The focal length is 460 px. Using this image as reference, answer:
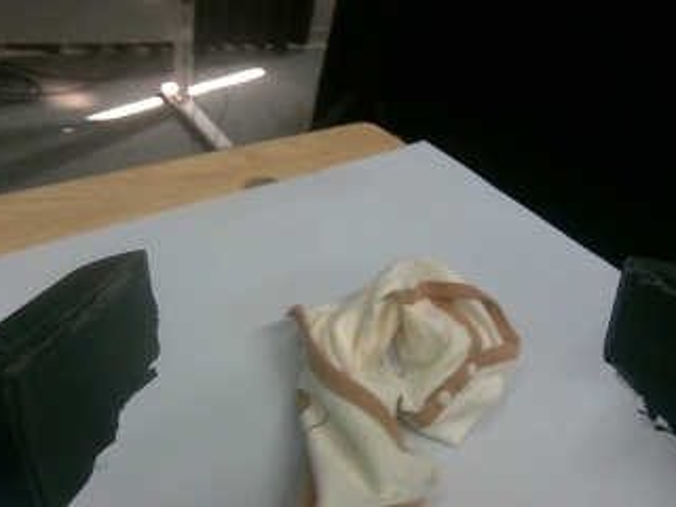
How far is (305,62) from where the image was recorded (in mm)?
2427

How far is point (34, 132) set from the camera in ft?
4.753

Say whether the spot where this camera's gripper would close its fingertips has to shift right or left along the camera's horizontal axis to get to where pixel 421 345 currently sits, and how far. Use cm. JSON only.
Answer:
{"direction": "right", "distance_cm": 4.6}

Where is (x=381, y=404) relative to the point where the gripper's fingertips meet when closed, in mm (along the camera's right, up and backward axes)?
(14, -75, -139)

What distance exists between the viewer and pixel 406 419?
289 millimetres

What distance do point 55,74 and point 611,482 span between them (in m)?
2.071

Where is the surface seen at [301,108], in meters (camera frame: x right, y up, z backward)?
(-0.163, 0.634, -2.011)

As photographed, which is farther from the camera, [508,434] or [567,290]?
[567,290]

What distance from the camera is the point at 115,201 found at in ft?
1.363

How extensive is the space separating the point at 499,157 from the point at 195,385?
101.9 cm

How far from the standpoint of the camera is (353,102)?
153.6cm

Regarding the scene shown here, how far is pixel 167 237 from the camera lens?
0.371 meters

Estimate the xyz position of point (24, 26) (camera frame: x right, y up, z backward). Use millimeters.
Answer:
(-938, 680, -1362)

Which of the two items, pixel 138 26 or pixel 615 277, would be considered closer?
pixel 615 277

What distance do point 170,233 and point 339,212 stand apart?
161 millimetres

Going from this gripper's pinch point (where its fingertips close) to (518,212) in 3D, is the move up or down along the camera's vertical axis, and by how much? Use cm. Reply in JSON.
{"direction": "up", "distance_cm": 5.6}

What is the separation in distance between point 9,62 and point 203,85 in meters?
0.706

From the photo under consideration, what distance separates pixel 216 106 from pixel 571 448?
182.6 centimetres

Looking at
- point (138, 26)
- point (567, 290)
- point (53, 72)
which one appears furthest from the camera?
point (53, 72)

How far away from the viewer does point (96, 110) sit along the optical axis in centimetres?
161.7

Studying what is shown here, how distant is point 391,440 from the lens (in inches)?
9.46

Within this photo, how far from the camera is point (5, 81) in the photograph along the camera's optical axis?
5.293ft

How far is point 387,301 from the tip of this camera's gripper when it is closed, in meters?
0.199

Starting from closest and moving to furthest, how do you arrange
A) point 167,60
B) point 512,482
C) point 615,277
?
point 512,482 → point 615,277 → point 167,60

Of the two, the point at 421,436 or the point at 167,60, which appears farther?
the point at 167,60

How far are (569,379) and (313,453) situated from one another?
232 mm

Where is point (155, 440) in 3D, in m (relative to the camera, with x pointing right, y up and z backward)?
(-0.101, -0.103, -0.252)
